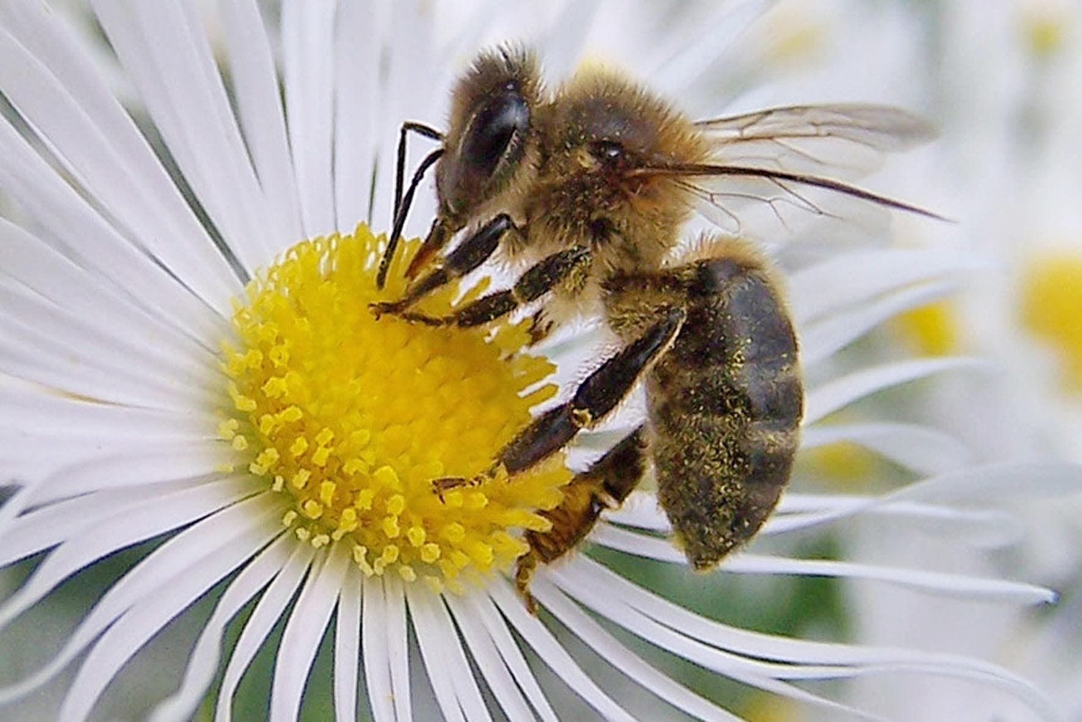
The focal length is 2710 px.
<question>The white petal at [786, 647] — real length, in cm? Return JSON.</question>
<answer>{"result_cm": 1.2}</answer>
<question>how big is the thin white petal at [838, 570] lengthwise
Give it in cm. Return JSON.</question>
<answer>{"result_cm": 1.1}</answer>
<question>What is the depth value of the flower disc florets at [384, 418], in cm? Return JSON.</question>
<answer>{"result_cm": 6.2}</answer>
